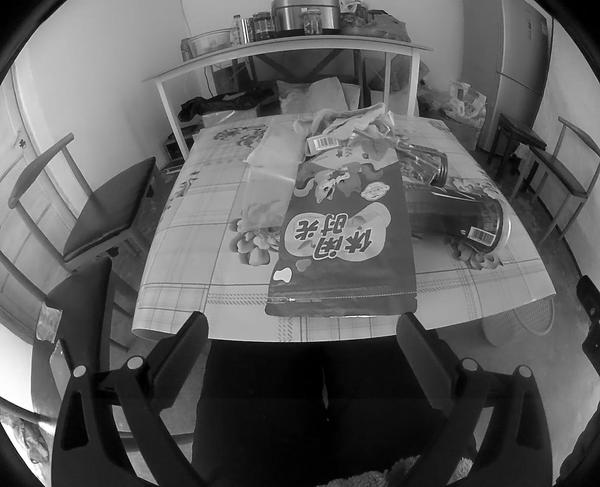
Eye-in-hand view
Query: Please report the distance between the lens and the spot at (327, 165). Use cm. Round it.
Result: Around 27 centimetres.
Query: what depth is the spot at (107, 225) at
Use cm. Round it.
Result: That's 46 centimetres.
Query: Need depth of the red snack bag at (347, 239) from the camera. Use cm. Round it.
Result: Maybe 21 centimetres.
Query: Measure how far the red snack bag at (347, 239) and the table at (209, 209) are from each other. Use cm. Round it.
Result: Around 22 centimetres, point to point.
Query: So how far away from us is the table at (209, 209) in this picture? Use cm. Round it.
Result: Depth: 33 centimetres.
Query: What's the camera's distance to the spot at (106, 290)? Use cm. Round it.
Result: I'd say 34 centimetres.
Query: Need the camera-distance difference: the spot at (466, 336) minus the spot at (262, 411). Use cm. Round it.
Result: The gap is 40 centimetres.
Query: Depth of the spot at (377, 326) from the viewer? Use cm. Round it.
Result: Its depth is about 20 centimetres.
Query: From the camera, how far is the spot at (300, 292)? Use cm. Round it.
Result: 21 centimetres, roughly.
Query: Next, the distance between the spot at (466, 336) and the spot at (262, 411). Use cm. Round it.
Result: Estimated: 74 centimetres.
